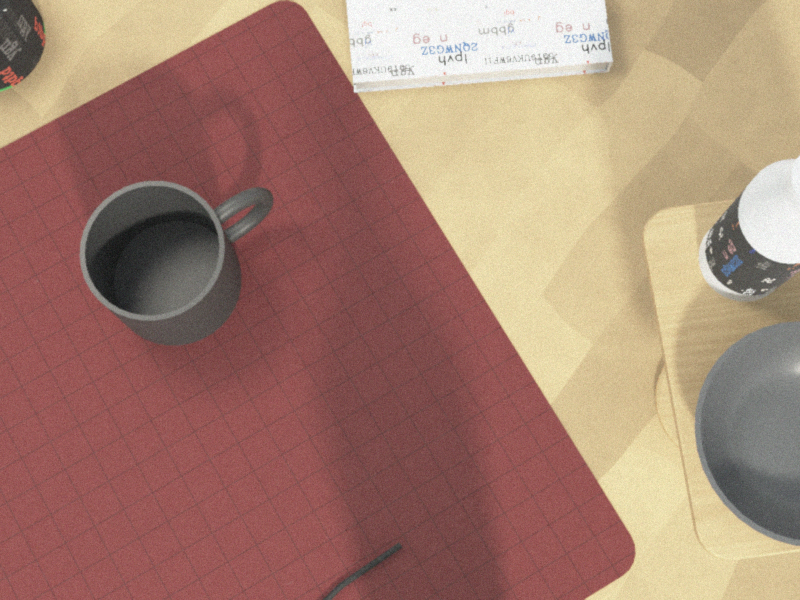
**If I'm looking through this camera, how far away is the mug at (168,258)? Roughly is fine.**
78 centimeters.

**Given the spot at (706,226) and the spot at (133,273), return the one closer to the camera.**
The spot at (706,226).

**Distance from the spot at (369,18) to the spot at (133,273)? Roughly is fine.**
23 centimeters.

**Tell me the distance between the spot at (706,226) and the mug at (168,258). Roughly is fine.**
33 centimeters.

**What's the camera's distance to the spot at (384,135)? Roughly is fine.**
80 centimeters.

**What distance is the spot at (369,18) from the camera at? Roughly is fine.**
80 centimeters.

